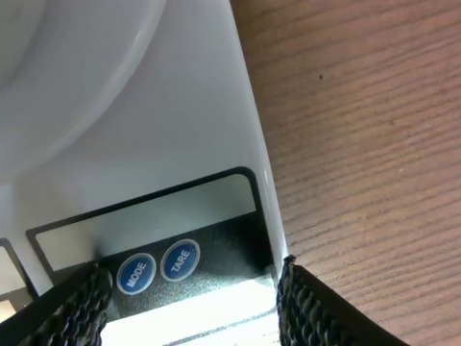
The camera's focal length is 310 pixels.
I need the approach-axis distance from the fingertips to the white scale near 175,144.
=> 1.1cm
is the pale bowl near 2,58 more right than the gripper fingers
=> Nope
how far left-right is the white scale near 175,144 relative to the hand
=> Left by 0.5cm
How far back from the lens is the pale bowl near 2,58?
=> 6.3cm
